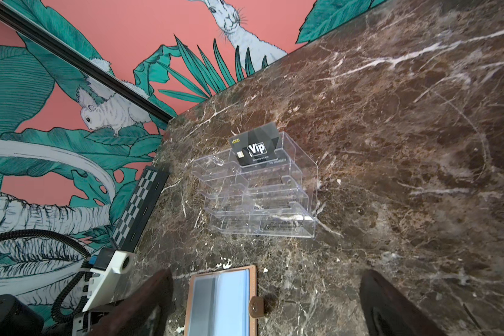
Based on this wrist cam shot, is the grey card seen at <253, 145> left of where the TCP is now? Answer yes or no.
Yes
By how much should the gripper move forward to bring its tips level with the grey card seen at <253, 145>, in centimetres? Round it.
Around 20cm
